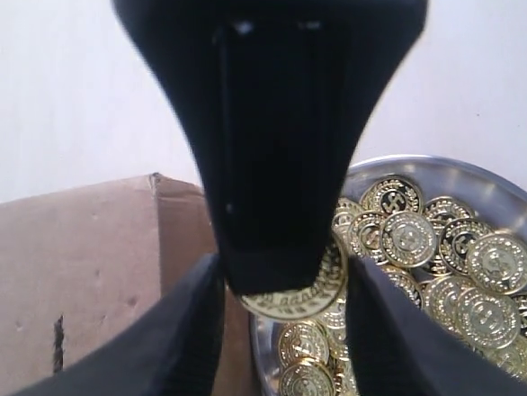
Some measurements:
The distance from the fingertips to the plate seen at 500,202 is 189 millimeters.
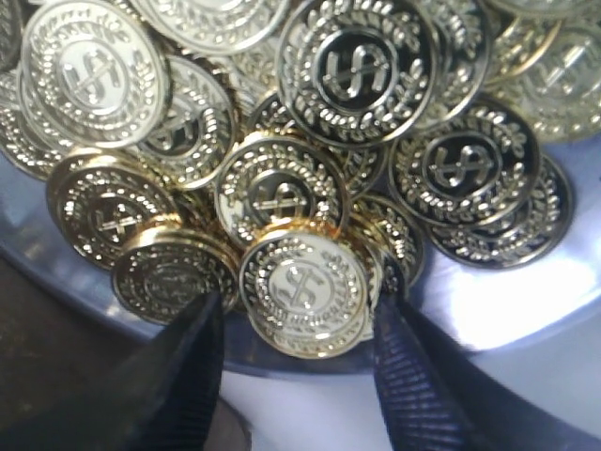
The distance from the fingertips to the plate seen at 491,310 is 49 millimeters.
